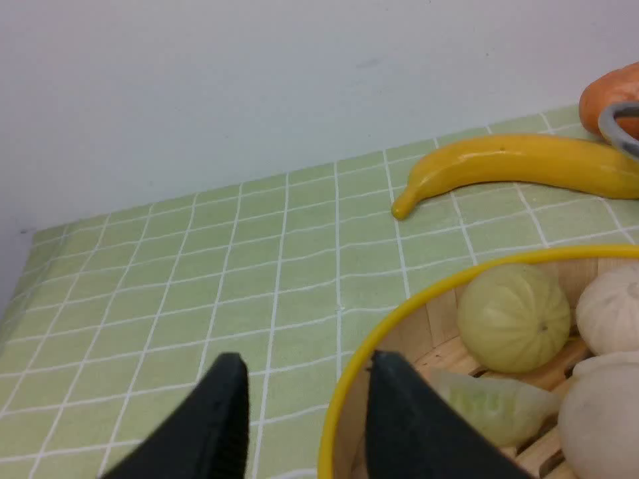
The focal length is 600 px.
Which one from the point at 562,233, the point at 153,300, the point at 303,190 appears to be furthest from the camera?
the point at 303,190

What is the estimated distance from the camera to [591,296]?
295 mm

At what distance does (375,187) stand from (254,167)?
0.13 m

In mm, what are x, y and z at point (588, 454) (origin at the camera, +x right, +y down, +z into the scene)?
(100, 80, 228)

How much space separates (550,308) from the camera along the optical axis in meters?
0.29

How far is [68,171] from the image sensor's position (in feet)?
1.88

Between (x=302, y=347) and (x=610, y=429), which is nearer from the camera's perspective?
(x=610, y=429)

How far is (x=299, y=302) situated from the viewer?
41.2cm

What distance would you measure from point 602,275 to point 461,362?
0.08 m

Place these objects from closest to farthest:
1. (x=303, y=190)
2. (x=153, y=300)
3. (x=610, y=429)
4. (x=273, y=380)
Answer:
(x=610, y=429) → (x=273, y=380) → (x=153, y=300) → (x=303, y=190)

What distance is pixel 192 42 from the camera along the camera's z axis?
1.661 ft

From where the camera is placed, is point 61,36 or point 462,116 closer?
point 61,36

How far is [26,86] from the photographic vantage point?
523mm

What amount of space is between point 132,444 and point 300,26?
349 millimetres

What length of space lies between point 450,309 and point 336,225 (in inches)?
6.53

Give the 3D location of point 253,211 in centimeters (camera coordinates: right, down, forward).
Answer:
(-5.9, -2.5, 53.4)

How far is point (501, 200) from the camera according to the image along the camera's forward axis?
453 mm

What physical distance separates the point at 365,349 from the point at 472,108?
32.0cm

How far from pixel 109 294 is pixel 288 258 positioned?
150 millimetres

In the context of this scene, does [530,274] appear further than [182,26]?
No

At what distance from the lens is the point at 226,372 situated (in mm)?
103

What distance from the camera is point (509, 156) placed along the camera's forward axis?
0.46m

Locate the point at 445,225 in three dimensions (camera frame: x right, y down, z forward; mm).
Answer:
(92, -10, 443)
